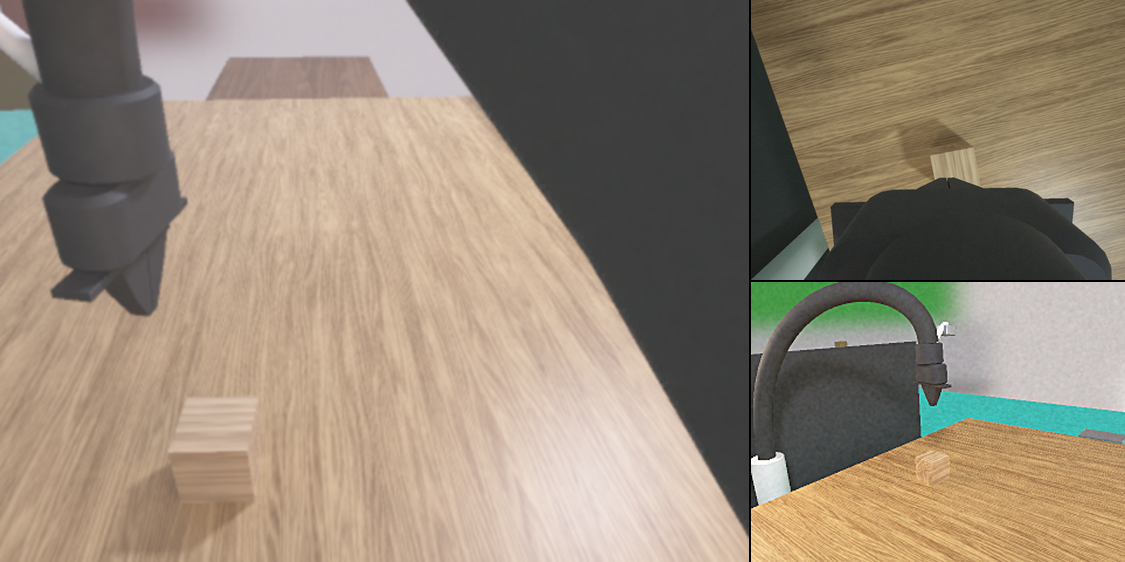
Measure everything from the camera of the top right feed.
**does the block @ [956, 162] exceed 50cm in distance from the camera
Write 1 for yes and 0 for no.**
0

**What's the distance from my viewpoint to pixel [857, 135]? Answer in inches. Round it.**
I'd say 13in.

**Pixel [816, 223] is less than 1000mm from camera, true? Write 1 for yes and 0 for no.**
1

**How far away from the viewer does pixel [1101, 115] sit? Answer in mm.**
It's about 343mm away.

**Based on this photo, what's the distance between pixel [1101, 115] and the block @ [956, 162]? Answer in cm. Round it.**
I'd say 26cm.

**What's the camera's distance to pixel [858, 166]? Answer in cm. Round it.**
Its depth is about 34cm.

